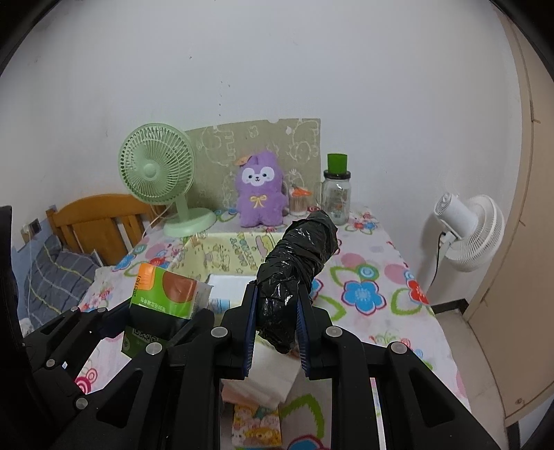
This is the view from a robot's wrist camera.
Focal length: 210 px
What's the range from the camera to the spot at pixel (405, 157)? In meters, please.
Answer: 0.587
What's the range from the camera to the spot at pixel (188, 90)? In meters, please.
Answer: 0.516
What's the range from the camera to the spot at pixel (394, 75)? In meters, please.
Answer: 0.450
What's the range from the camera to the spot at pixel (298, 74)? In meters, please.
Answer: 0.489
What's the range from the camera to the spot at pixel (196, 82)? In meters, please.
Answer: 0.502
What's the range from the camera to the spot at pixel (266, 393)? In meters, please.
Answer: 0.164
